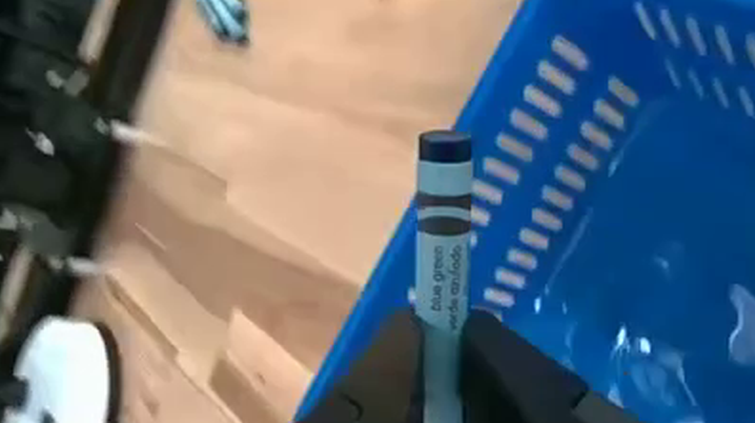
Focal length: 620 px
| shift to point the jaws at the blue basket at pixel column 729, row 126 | Right 79mm and up 24mm. |
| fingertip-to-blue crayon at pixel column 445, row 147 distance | 35mm. |
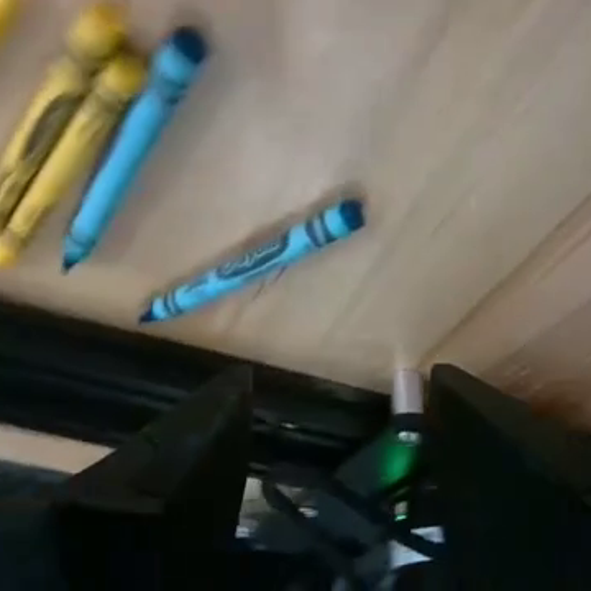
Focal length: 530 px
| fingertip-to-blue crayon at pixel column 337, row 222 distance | 48mm. |
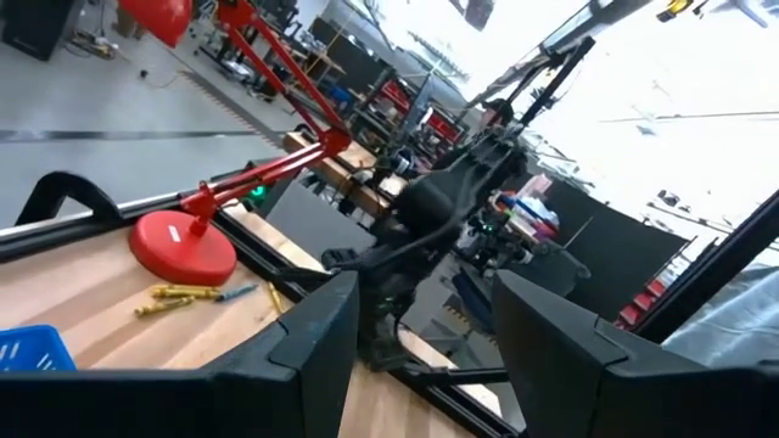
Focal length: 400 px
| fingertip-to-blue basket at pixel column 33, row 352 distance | 364mm. |
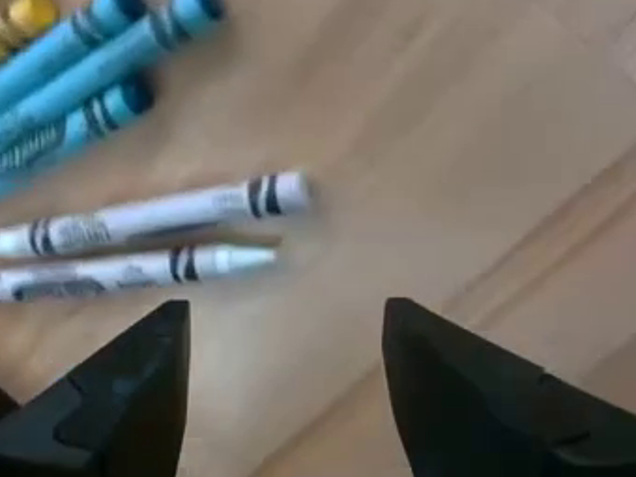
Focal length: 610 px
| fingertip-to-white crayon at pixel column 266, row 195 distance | 37mm. |
